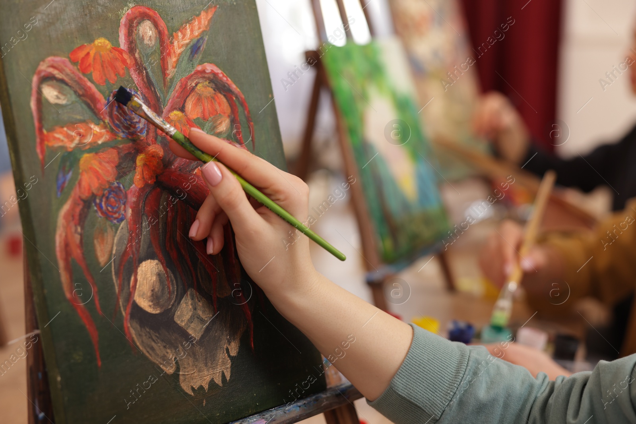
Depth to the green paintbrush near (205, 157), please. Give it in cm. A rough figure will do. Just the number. 48
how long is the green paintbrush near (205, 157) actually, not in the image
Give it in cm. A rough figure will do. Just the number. 19
